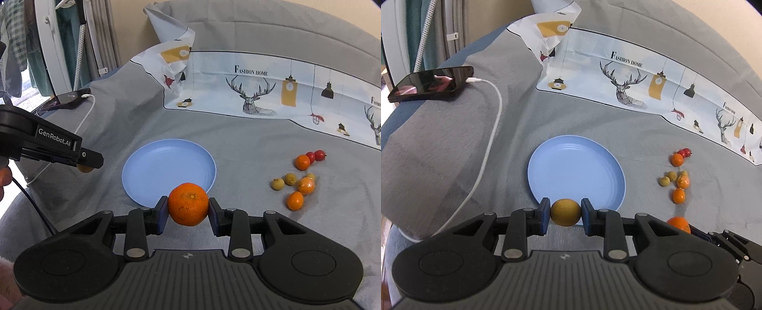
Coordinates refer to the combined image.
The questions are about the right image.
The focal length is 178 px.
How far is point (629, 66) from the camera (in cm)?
56.3
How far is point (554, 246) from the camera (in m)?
0.265
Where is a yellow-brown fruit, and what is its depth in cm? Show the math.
Position in the image: (565, 212)
Edges: (565, 198), (565, 226)
Span in pixels = 226 - 198 = 28 px
Actual span ≈ 2.2 cm
Depth = focal length * actual span / span in pixels = 178 * 2.2 / 28 = 14.0 cm
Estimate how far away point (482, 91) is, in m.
0.230
